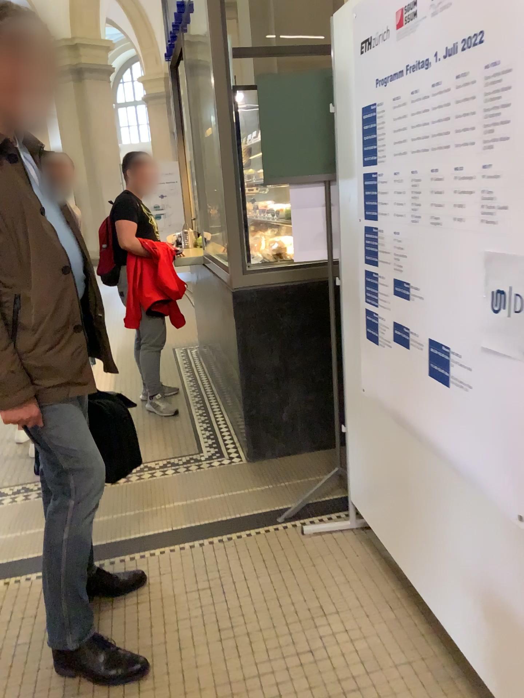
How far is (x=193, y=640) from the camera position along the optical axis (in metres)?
1.90

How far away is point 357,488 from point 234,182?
1.48 metres

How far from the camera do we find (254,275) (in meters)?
2.87

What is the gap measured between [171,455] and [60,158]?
1922 mm

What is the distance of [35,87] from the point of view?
1.60 metres

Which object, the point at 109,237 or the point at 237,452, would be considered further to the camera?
the point at 109,237

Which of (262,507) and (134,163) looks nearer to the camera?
(262,507)

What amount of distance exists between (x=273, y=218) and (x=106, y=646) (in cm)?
231

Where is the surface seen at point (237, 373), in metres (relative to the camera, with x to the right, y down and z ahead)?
(-0.13, 0.14, 3.05)

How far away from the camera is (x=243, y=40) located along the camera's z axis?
9.63 feet

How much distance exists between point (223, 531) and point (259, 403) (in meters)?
0.75

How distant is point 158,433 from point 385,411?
2070 millimetres

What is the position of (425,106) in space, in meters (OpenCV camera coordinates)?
(0.39, -0.58, 1.40)

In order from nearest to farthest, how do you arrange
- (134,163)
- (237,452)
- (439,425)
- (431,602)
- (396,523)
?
(439,425), (431,602), (396,523), (237,452), (134,163)

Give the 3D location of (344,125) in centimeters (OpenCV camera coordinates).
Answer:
(27, -73, 191)

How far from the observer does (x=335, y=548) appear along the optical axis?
231 centimetres

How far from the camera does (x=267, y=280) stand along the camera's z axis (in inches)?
114

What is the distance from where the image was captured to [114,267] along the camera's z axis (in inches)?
154

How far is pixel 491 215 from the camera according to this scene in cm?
120

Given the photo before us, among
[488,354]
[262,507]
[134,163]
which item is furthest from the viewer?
[134,163]

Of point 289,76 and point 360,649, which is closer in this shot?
point 360,649

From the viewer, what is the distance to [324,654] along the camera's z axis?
1.80 metres

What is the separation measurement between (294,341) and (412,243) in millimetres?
1461
